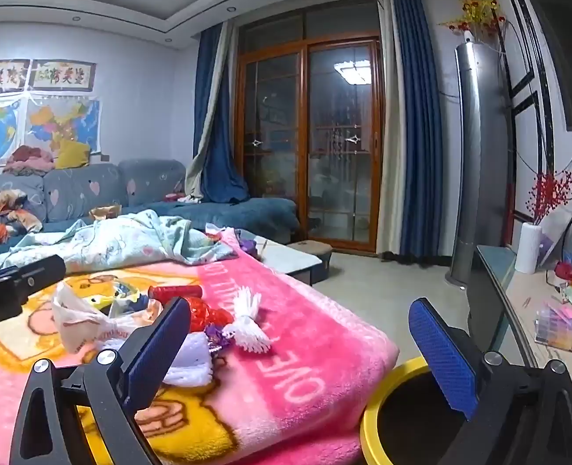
Between the yellow-rimmed bin @ (394, 421) and the tall silver air conditioner @ (478, 157), the nearer to the camera turns out to be the yellow-rimmed bin.
Point (191, 124) is at a depth of three hundred eleven centimetres.
Seen from the camera, of the TV stand @ (520, 290) and point (371, 317) the further one is point (371, 317).
Point (112, 119) is farther from the camera than point (348, 266) by thirty-three centimetres.
Between point (408, 81) and point (144, 145), the one lying at greater depth is point (144, 145).
